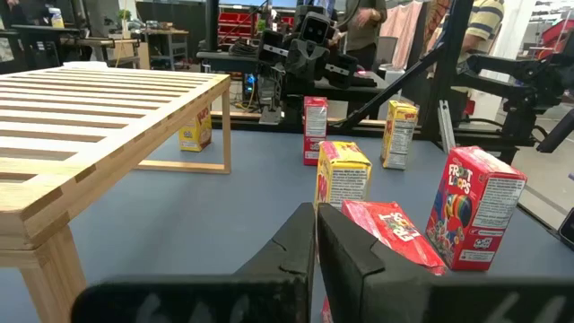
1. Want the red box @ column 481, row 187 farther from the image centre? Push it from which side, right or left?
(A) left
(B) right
A
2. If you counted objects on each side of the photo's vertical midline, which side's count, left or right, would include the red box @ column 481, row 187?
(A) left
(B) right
B
